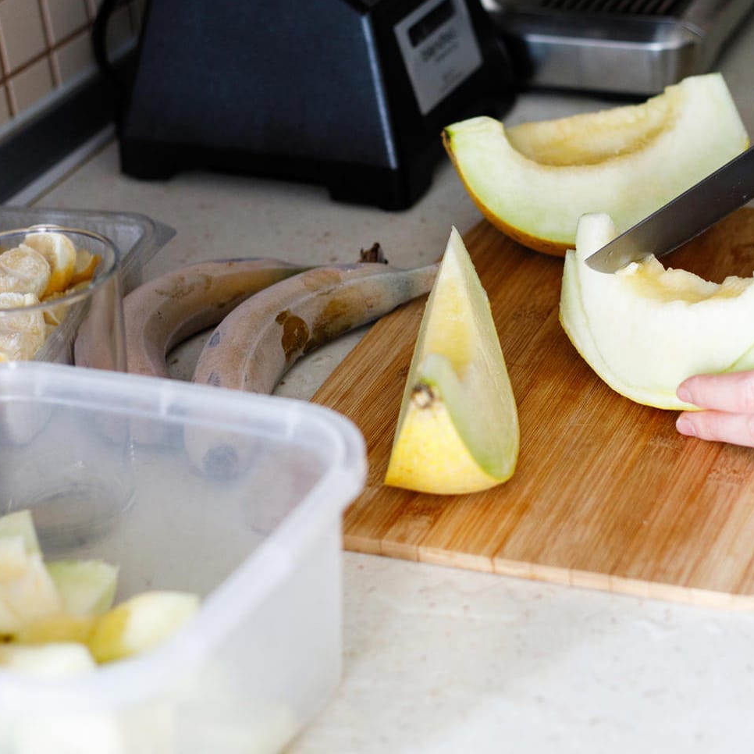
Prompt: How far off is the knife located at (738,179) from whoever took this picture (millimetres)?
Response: 1202

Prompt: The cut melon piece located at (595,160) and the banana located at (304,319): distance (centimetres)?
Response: 25.4

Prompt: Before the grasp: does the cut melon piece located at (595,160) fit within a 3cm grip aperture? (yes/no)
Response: no

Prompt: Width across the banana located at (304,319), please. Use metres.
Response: 0.042

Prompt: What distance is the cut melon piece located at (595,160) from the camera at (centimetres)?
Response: 133.4

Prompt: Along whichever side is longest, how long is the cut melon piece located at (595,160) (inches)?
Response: 7.0

